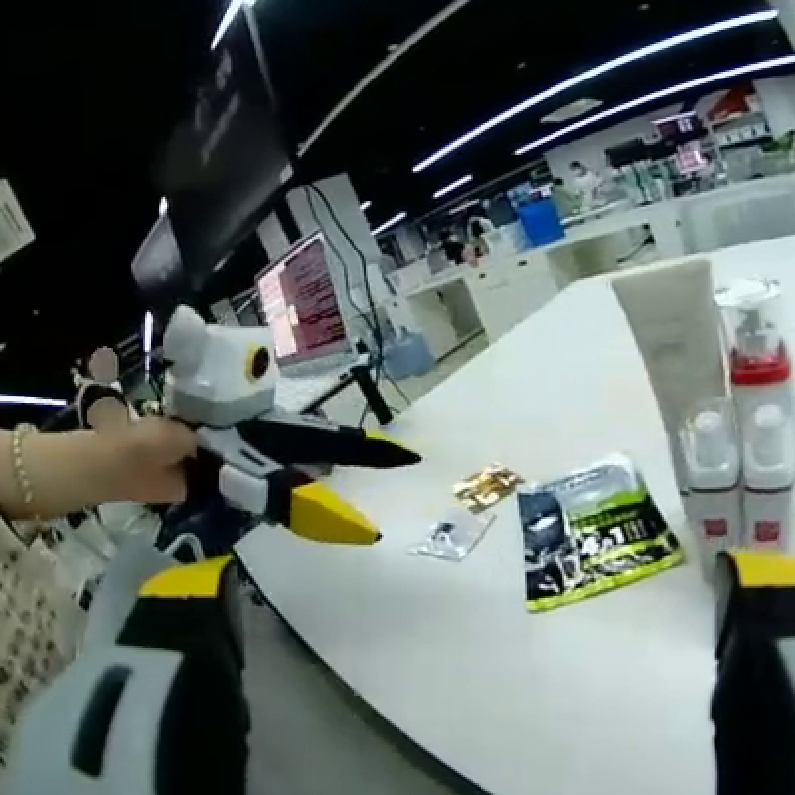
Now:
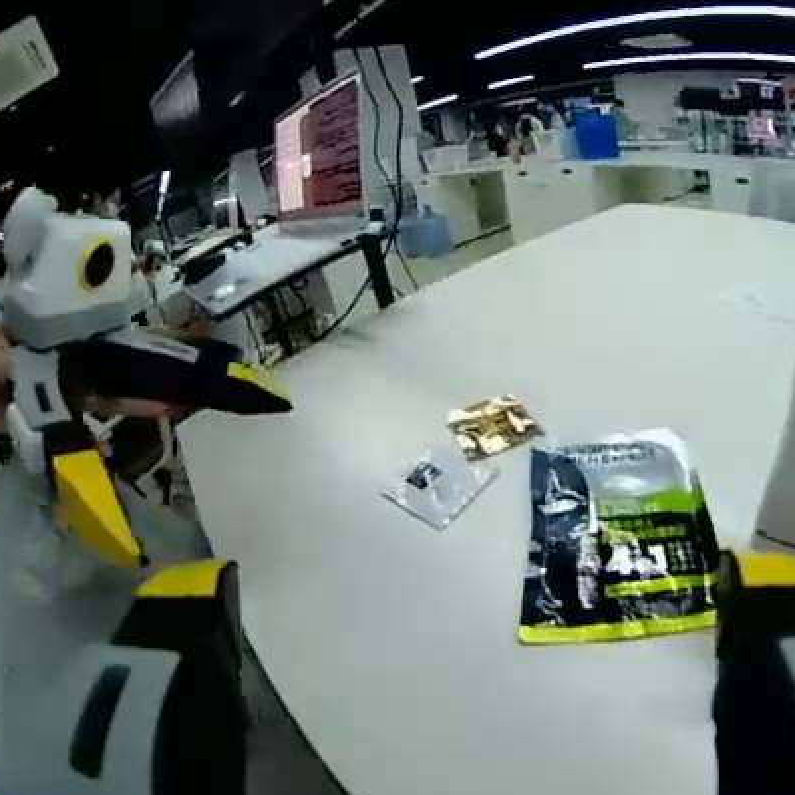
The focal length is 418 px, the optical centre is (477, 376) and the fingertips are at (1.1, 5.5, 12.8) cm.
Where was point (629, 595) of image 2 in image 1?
[599, 564]
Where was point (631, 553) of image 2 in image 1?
[597, 538]
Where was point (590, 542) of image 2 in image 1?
[567, 540]
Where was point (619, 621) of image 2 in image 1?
[594, 581]
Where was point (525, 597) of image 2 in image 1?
[527, 584]
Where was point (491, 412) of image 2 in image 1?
[485, 478]
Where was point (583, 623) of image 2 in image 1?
[570, 589]
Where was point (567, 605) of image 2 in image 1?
[557, 582]
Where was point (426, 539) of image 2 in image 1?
[449, 570]
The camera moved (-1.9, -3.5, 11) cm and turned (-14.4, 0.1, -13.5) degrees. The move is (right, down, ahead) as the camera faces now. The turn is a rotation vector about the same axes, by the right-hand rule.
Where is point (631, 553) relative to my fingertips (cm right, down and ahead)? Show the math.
Same point in image 1: (597, 538)
Lens distortion: significant, but it mostly cancels in the depth
With the camera's turn undone = (597, 538) rotated by (14.4, -0.1, 13.5) degrees = (562, 448)
Shift in y = 448 - 553 = -105 px
Pixels from centre = 448 - 376 = 72 px
Depth = (focal length · move down - pixels from centre · move ahead) / shift = (418 · (-3.5) - 72 · 11) / (-105) = (-1463 - 792) / (-105) = -2255 / (-105) = 21.5 cm
Right of the camera ≈ 8.8 cm
Down from the camera ≈ 10.2 cm
Offset = (right, down, depth) - fingertips = (8.8, 10.2, 21.5) - (1.1, 5.5, 12.8) = (7.7, 4.7, 8.7) cm
Between the fingers? no
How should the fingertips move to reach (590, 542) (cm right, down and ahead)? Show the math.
Same point in image 1: (567, 540)
Lens distortion: significant, but it mostly cancels in the depth
With the camera's turn undone = (567, 540) rotated by (14.4, -0.1, 13.5) degrees = (534, 443)
Shift in y = 443 - 542 = -99 px
Pixels from centre = 443 - 376 = 67 px
Depth = (focal length · move down - pixels from centre · move ahead) / shift = (418 · (-3.5) - 67 · 11) / (-99) = (-1463 - 737) / (-99) = -2200 / (-99) = 22.2 cm
Right of the camera ≈ 6.5 cm
Down from the camera ≈ 9.6 cm
Offset = (right, down, depth) - fingertips = (6.5, 9.6, 22.2) - (1.1, 5.5, 12.8) = (5.4, 4.1, 9.4) cm
Between the fingers? no
